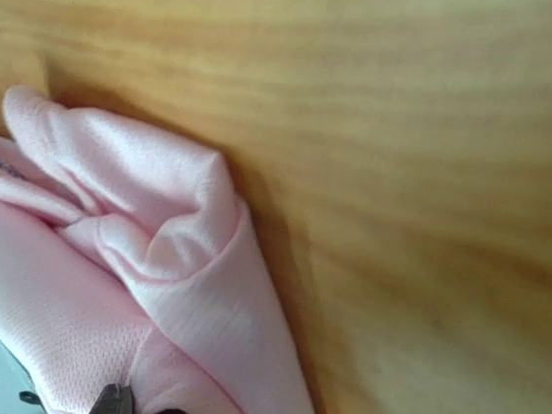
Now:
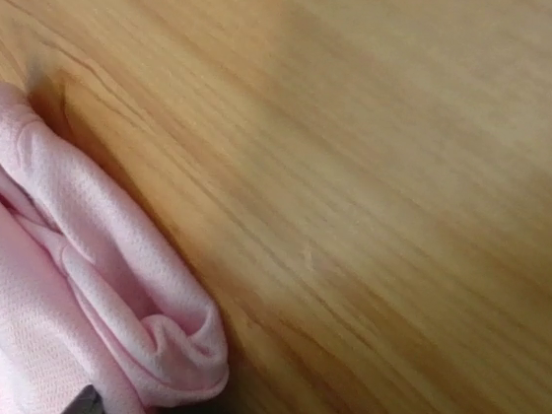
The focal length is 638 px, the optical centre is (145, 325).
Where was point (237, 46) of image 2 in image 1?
out of view
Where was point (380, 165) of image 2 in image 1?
out of view
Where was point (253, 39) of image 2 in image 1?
out of view
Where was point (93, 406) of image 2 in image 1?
on the gripper
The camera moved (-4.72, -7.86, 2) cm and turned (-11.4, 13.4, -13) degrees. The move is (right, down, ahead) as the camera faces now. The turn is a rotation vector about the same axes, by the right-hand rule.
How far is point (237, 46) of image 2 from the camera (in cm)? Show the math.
Same point in image 1: out of view, so can't triangulate
Depth by eye ≈ 8.0 cm
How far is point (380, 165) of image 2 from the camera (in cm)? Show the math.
Same point in image 1: out of view, so can't triangulate
Depth by eye ≈ 6.8 cm
